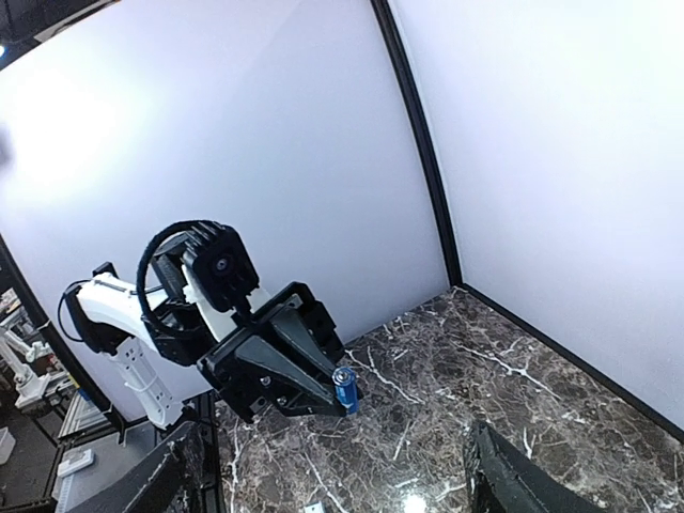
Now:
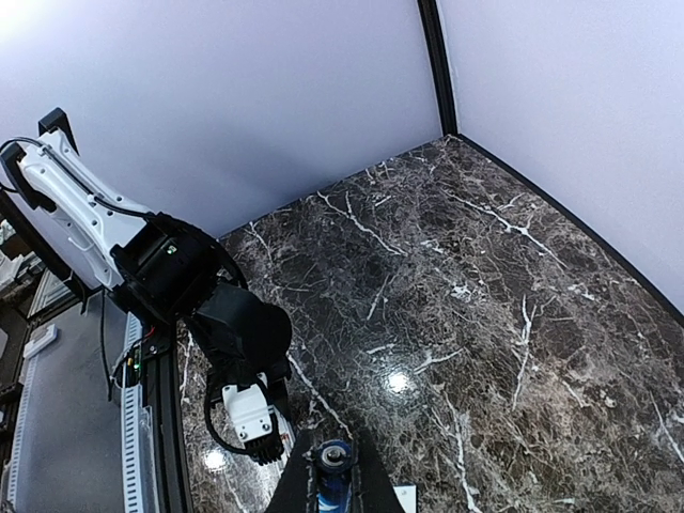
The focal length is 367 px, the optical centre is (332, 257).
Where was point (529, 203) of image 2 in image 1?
[527, 346]
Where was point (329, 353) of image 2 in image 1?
[363, 488]
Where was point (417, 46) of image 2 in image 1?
[424, 210]
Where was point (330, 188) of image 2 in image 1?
[353, 343]
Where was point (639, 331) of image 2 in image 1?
[625, 442]
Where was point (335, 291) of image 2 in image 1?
[364, 436]
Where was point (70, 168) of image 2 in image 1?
moved
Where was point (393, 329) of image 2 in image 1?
[416, 466]
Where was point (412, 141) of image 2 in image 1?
[423, 294]
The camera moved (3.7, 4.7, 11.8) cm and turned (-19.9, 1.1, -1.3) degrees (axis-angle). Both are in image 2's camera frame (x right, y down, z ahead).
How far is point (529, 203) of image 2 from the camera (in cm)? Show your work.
Same point in image 1: (527, 346)
Lens distortion: too large to triangulate
Depth: about 58.2 cm
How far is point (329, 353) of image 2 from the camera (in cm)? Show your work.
Same point in image 1: (363, 488)
Lens distortion: too large to triangulate
Depth: about 50.5 cm
